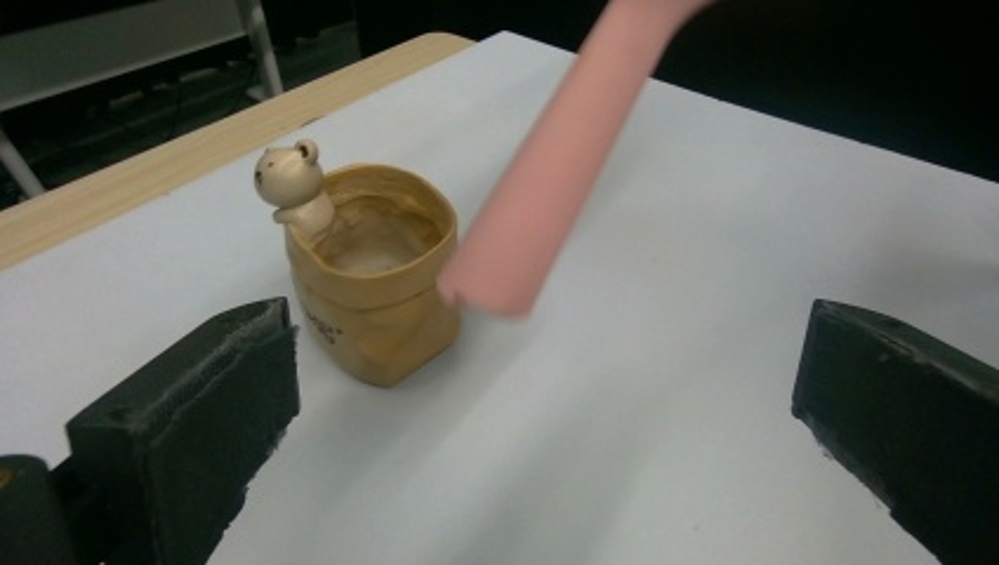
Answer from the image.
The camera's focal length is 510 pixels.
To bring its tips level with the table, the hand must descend 0.130 m.
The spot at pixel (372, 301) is 0.063 m above the table.
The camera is 0.215 m above the table.
